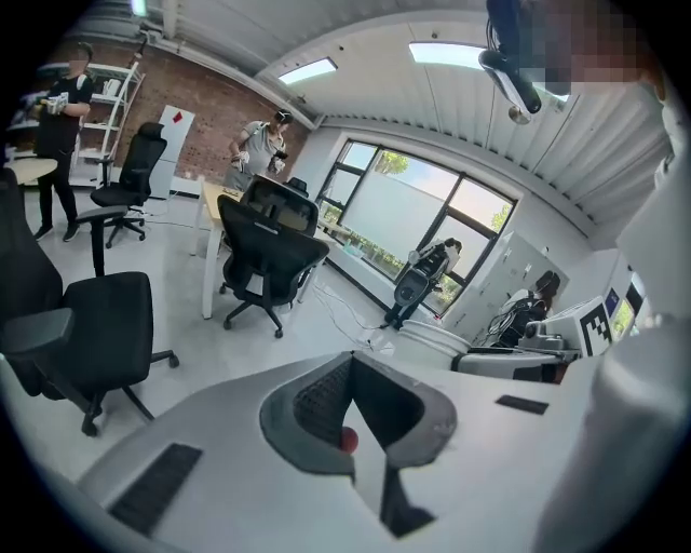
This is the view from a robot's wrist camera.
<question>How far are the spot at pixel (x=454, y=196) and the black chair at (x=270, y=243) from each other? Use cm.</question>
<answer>277.7 centimeters.</answer>
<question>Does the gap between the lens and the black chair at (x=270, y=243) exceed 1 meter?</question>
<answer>No.</answer>
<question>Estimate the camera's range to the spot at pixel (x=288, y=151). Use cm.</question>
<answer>323.7 centimeters.</answer>
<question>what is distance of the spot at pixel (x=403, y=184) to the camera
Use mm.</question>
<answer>2644 millimeters.</answer>
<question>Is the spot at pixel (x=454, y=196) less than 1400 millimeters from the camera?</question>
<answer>No.</answer>
